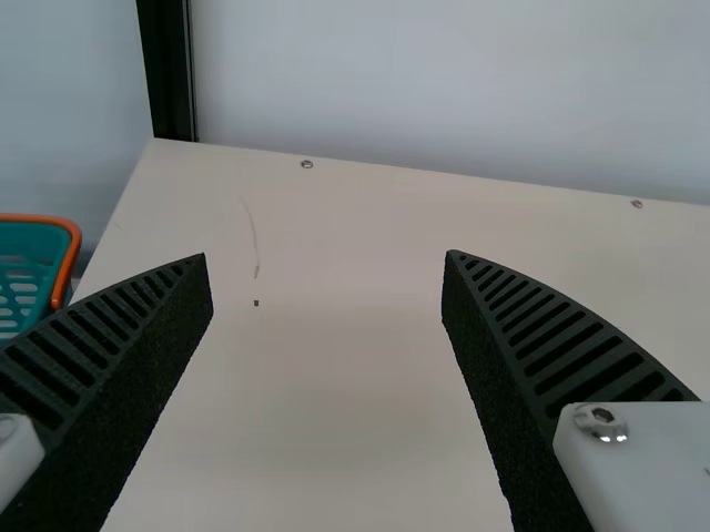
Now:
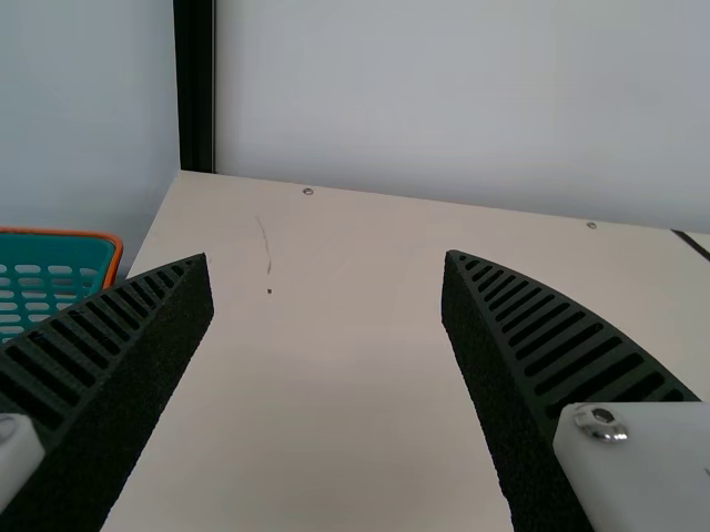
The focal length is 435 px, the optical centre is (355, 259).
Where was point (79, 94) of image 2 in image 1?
[19, 40]
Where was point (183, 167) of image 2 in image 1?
[156, 134]
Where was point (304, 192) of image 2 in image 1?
[302, 165]
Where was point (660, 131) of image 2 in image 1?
out of view
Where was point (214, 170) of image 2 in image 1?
[195, 135]
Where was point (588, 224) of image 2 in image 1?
[633, 202]
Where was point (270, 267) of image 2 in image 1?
[258, 267]
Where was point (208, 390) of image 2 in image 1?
[175, 448]
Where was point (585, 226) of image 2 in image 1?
[628, 205]
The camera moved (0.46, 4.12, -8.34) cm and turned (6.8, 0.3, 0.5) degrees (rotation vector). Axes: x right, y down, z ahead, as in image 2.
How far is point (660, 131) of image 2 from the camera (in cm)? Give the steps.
In image 1: out of view, so can't triangulate
Depth by eye ≈ 63.0 cm
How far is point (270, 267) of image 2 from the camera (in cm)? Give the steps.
In image 1: (258, 267)
Lens distortion: small
With the camera's turn undone = (258, 267) rotated by (-6.8, -0.3, -0.5) degrees = (255, 320)
Parallax in y = 320 − 267 = 53 px
Pixels from centre = 320 − 259 = 61 px
Depth = (focal length × move down − pixels from centre × move ahead) ÷ parallax = (435 × 4.12 − 61 × (-8.34)) ÷ 53 = (1792.2 − (-508.74)) ÷ 53 = 2300.94 ÷ 53 = 43.4 cm
